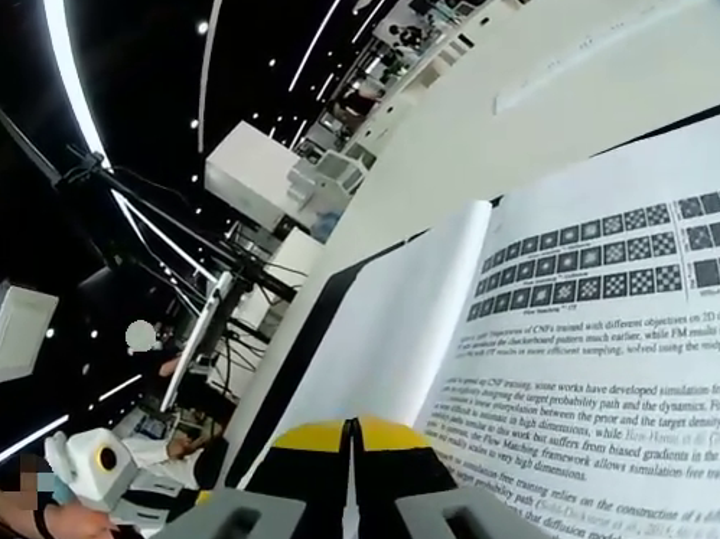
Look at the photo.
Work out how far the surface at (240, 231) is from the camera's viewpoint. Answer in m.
4.803
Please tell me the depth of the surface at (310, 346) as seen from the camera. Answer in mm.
312
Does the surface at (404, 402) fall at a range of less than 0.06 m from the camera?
no
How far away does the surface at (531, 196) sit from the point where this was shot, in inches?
4.7
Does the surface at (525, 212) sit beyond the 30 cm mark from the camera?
no
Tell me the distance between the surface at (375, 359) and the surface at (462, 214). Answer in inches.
3.9
